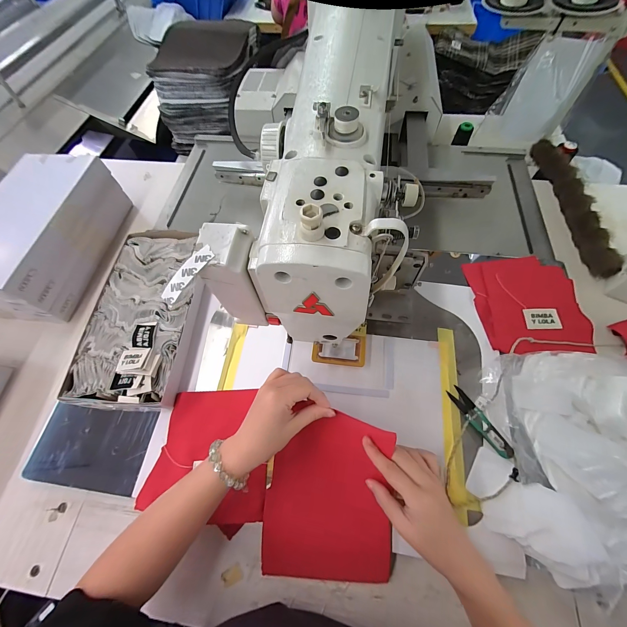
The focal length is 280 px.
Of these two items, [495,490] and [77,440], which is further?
[77,440]

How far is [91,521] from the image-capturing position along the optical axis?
14.53 inches

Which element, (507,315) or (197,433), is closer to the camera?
(197,433)

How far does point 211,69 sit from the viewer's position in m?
0.722

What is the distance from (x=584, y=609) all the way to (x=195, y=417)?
530 mm

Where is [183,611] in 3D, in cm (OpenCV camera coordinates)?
(-15.4, 35.1, 32.6)

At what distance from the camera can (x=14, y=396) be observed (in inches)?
17.85

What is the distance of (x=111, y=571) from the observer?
26.6cm

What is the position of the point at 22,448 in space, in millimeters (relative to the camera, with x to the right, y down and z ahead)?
(-438, 203, 416)

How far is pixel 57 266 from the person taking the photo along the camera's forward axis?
1.588 feet

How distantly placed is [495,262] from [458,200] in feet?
0.506

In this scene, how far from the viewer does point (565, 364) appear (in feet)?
1.240

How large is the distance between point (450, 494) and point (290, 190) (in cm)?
40.9

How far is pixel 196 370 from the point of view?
0.444 metres

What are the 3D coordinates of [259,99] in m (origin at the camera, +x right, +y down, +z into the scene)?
(-0.133, -0.531, 0.684)

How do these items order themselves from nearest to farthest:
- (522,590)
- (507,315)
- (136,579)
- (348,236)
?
(348,236) → (136,579) → (522,590) → (507,315)

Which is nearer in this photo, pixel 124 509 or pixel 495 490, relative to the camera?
pixel 495 490

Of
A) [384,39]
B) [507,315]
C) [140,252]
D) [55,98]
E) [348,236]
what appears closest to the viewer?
[348,236]

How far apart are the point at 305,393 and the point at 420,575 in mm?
270

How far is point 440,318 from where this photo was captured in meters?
0.461

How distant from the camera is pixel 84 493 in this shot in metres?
0.389

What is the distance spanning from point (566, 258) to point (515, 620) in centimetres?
54.4

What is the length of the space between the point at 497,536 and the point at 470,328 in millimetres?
276
